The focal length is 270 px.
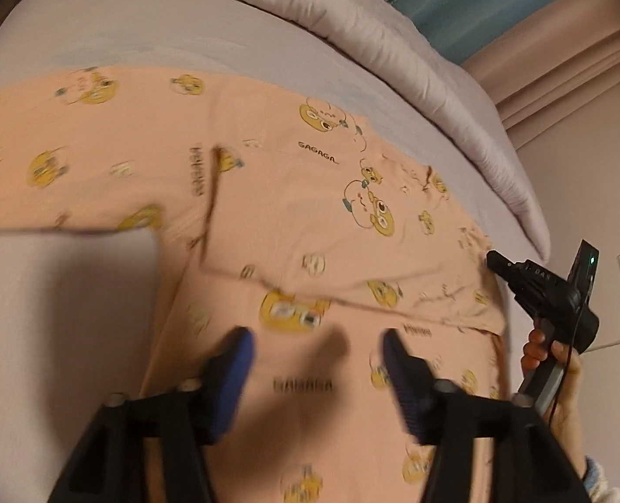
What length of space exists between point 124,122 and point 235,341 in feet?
0.417

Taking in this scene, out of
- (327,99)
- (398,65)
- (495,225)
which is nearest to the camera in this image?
(327,99)

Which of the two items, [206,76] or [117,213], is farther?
[206,76]

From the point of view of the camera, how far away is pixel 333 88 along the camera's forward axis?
0.229 m

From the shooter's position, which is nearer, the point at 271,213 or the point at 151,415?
the point at 151,415

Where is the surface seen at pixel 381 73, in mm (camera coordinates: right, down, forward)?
(92, -238, 287)

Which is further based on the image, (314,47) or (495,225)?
(495,225)

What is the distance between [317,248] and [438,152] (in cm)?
28.8

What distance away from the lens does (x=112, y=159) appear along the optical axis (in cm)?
9.7

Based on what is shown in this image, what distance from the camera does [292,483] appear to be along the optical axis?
0.283 feet

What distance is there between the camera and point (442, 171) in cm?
29.8

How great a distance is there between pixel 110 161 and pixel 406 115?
33.1cm

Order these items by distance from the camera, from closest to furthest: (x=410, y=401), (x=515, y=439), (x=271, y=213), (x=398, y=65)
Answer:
(x=515, y=439), (x=410, y=401), (x=271, y=213), (x=398, y=65)

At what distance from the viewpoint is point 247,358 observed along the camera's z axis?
96mm

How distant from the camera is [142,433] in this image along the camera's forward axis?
0.184 feet

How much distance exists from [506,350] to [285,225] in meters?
0.322

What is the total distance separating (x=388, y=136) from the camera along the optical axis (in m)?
0.248

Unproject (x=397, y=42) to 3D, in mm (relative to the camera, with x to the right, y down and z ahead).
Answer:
(114, -285, 260)

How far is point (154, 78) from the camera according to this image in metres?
0.123

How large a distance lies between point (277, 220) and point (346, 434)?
114 millimetres

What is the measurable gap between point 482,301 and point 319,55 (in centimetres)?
33.2

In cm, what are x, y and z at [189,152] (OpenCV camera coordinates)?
(-6.2, -5.1, 12.1)

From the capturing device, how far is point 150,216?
10.1 centimetres
